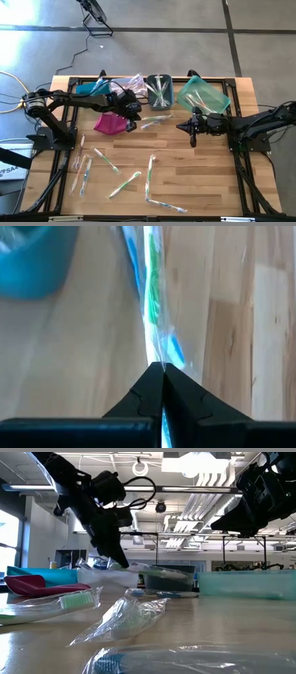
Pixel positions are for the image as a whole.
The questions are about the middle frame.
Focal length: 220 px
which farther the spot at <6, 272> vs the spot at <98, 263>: the spot at <98, 263>
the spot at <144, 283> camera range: 19.5 cm
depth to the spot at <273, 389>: 19.0 cm
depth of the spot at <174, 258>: 21.1 cm
